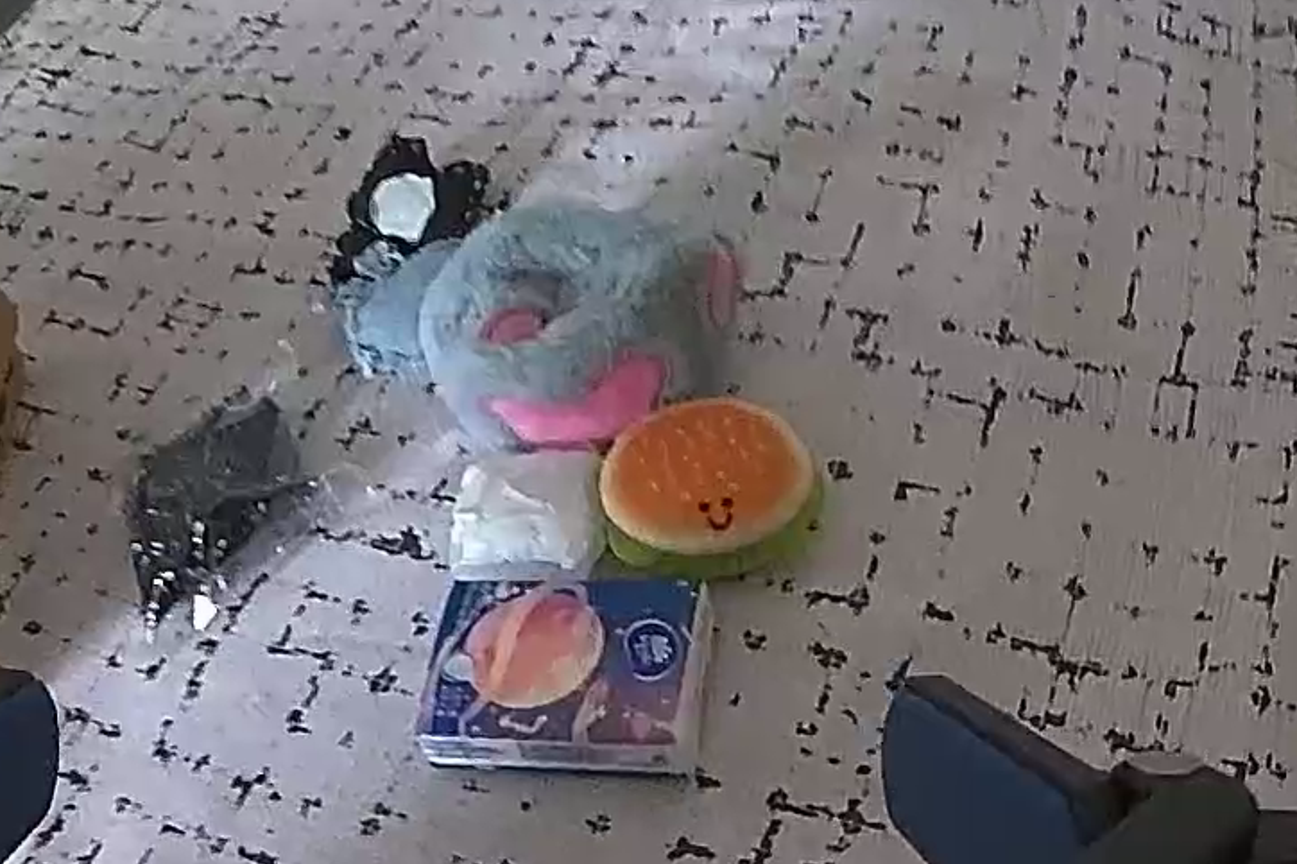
the white packet measured width:
4.2 centimeters
true distance the burger plush at column 712, row 490 to the grey patterned cover at column 882, row 42:
26.6 centimeters
more distant: the blue fluffy plush at column 577, row 319 or the grey patterned cover:
The grey patterned cover
the blue tissue pack - width:
7.3 centimeters
range to the blue tissue pack:
33.9 centimeters
